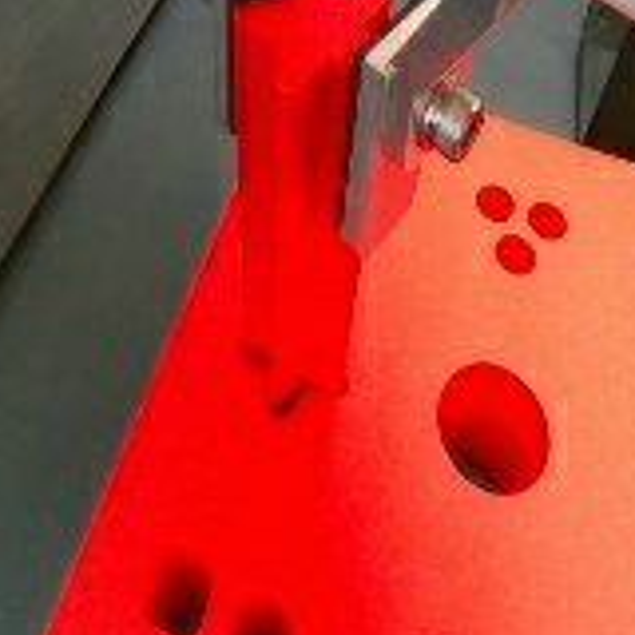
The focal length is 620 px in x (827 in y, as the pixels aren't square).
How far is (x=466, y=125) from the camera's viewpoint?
10.9 centimetres

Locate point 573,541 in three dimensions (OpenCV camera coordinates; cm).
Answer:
(7.4, 4.9, 18.8)

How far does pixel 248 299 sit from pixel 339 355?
3.3cm

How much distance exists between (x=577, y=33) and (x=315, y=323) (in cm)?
29.2

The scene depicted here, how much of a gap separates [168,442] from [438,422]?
92 mm

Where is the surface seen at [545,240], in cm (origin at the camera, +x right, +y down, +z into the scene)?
(8.9, -2.3, 25.1)

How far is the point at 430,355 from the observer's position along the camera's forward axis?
0.213 metres

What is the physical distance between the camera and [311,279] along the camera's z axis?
0.155 metres

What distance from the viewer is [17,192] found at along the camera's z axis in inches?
11.10

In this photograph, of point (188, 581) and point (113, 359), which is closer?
point (188, 581)

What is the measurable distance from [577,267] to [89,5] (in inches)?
10.43

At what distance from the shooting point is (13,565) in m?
0.220

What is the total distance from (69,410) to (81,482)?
2.5 centimetres

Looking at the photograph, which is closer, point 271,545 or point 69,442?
point 271,545

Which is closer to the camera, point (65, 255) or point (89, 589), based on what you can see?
point (89, 589)

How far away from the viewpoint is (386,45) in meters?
0.113

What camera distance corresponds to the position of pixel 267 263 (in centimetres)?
15.0

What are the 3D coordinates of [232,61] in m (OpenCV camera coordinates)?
(-0.018, -0.041, 0.131)

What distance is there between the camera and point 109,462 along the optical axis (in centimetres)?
23.9

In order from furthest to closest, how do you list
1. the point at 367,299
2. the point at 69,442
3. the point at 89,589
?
the point at 69,442 > the point at 367,299 > the point at 89,589

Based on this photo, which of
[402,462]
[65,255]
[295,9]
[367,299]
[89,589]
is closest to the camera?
[295,9]

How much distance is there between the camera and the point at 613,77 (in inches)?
11.48

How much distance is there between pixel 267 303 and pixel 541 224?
13.7 cm
